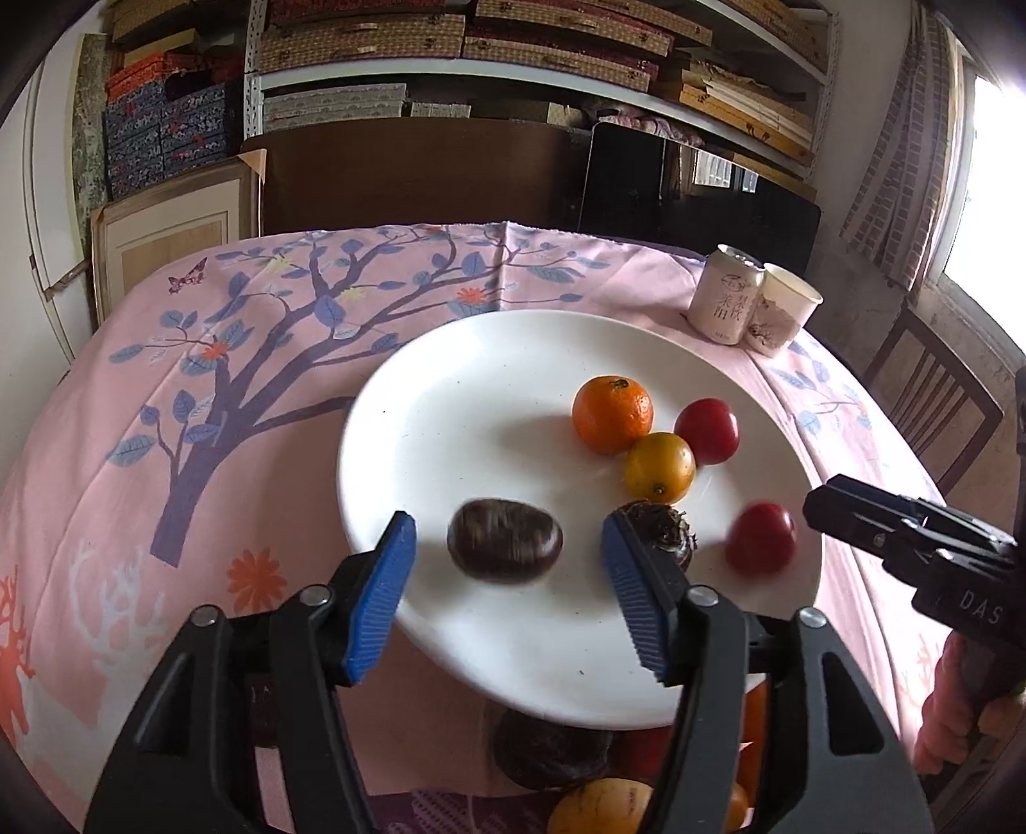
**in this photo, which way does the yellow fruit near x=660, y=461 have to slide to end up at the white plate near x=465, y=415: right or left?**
Left

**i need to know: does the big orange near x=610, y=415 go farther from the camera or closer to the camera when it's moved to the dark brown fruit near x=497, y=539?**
Closer

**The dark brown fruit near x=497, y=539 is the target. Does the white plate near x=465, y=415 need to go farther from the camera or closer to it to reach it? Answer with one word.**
Closer

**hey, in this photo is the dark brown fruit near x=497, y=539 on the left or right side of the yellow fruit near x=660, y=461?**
Left

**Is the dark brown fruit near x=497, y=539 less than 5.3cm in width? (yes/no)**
Yes

